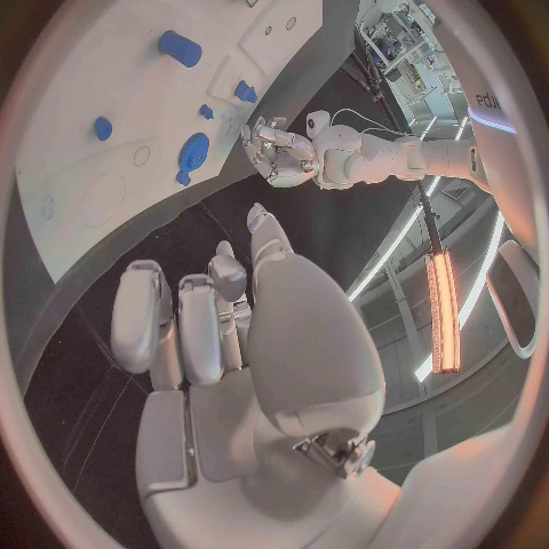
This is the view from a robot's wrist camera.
If I drew a straight line from the surface at (212, 172) to the surface at (190, 176), how long would it be? No need to be exact. 86 millimetres.
Where along the depth axis is the surface at (327, 198), counting from the camera? No need to be exact. 922 millimetres.
How far is it from the surface at (327, 198) over to the surface at (197, 207)? No need to be exact. 859 millimetres.
Say the depth of the surface at (190, 176). No need to be exact. 270 millimetres.
Where along the depth axis is the surface at (197, 207), counting from the camera? No need to be exact. 923 millimetres.
Is the surface at (212, 172) or is the surface at (136, 216) the farther one from the camera? The surface at (212, 172).
